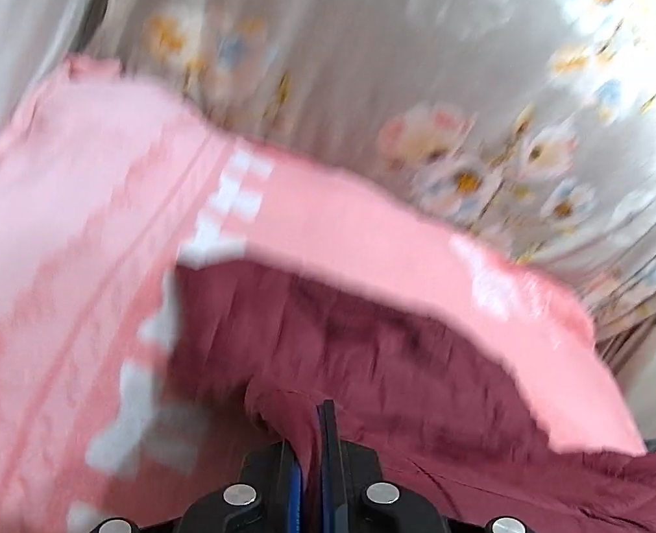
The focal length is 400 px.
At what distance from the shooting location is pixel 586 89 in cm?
72.3

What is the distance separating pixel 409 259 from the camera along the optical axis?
807mm

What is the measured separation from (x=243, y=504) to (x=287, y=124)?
853mm

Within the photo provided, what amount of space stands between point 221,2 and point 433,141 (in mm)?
532

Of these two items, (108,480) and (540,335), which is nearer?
(108,480)

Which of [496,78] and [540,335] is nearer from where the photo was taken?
[496,78]

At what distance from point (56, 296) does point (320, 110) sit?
25.11 inches

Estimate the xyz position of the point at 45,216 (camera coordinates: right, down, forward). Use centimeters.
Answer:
(-35.4, -7.5, 41.5)

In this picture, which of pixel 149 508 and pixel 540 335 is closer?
pixel 149 508

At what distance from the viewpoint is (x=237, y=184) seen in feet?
2.325

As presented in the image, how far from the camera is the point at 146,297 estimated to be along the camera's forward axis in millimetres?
407

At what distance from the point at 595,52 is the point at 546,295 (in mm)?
700

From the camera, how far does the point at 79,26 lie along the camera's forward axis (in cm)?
54.6

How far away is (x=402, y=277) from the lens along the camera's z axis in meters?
0.741

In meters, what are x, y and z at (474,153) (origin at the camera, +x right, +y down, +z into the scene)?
(0.337, -0.267, 0.865)

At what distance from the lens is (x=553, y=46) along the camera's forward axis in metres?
0.662

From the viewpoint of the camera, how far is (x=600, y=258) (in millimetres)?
1011

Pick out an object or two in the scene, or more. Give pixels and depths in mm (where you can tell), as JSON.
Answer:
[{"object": "dark maroon garment", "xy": [377, 360]}, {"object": "grey floral sheet", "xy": [377, 43], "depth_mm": 695}]
